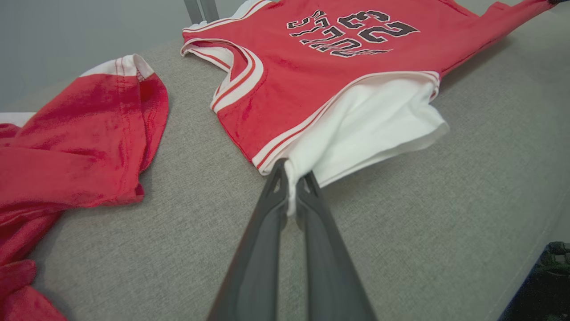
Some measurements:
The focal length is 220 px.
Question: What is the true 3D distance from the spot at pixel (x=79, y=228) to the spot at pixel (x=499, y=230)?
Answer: 12.7 in or so.

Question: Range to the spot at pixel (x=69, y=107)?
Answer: It's roughly 6.8 in from the lens.

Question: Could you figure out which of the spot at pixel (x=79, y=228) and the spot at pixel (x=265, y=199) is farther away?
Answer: The spot at pixel (x=79, y=228) is the farther one.

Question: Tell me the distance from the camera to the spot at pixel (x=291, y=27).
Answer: Roughly 12.3 in.

